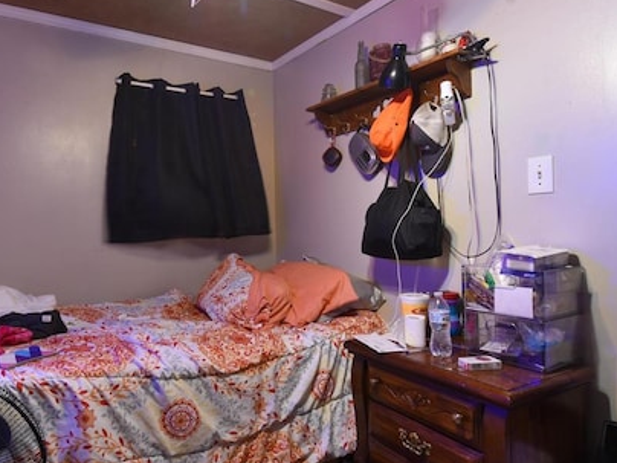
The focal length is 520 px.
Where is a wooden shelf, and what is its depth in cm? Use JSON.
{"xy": [374, 95], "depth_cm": 215.4}
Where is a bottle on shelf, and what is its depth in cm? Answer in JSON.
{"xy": [440, 327], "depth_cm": 161.2}
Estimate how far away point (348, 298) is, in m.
2.013
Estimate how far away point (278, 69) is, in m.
2.894
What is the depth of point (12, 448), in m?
1.152
